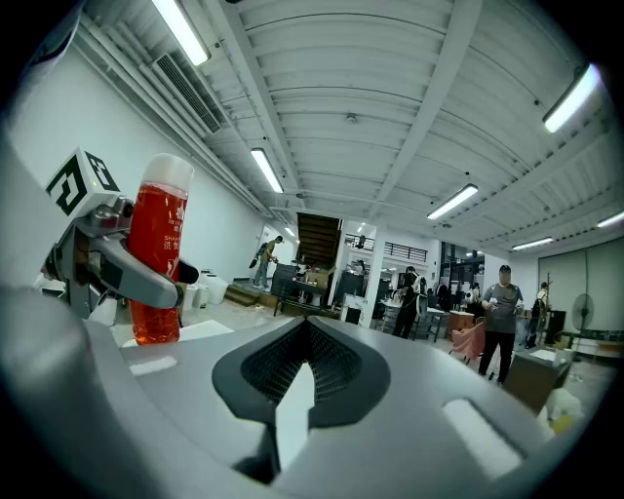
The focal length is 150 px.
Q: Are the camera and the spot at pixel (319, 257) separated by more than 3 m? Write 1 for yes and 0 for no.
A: 1
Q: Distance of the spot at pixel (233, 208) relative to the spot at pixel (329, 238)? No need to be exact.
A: 2.9 m
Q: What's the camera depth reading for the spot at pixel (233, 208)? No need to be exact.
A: 3.3 m
